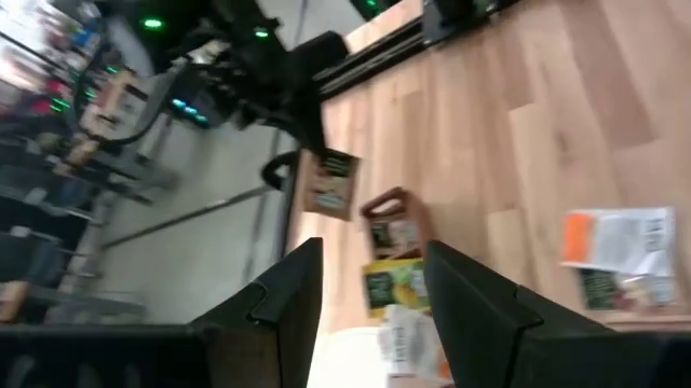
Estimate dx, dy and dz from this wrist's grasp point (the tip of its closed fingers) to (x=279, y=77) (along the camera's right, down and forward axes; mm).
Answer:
(-75, -132, 219)

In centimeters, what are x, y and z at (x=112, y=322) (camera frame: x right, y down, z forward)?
(-186.8, 100.2, 275.2)

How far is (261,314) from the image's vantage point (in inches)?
2.39

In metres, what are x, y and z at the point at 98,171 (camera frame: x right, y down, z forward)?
(-2.457, -0.249, 3.418)

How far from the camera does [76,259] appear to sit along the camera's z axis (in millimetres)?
3792

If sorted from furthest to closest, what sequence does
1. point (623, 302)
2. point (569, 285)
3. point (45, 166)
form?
point (45, 166), point (569, 285), point (623, 302)

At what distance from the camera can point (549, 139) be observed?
0.421m

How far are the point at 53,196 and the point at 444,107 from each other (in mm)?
4625

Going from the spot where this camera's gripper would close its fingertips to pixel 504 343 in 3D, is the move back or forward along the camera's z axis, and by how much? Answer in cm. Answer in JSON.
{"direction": "back", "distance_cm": 4.6}

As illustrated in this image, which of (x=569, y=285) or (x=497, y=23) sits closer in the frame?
(x=569, y=285)

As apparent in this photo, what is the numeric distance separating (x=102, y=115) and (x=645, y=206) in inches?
147.79

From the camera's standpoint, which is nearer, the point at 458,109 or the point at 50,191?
the point at 458,109

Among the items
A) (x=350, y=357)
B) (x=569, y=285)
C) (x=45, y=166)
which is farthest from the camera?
(x=45, y=166)

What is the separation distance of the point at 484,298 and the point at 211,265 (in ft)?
8.826

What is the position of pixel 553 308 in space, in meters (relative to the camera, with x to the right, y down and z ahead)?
(0.039, 0.021, 0.066)

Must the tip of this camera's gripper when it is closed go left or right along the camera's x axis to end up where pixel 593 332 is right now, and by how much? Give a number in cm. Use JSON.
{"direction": "right", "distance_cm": 3.0}

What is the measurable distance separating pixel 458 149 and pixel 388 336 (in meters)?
0.285

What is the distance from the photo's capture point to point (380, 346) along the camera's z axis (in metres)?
0.349

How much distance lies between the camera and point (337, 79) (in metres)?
0.764

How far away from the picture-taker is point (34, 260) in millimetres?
3429

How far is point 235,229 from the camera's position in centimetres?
251.8

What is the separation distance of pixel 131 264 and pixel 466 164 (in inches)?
148.65

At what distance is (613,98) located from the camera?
0.393 m

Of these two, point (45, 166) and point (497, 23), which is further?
point (45, 166)

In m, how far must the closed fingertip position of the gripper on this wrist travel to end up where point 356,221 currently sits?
0.456

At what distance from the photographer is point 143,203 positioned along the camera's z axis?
3.889 meters

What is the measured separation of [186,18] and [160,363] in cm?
32.9
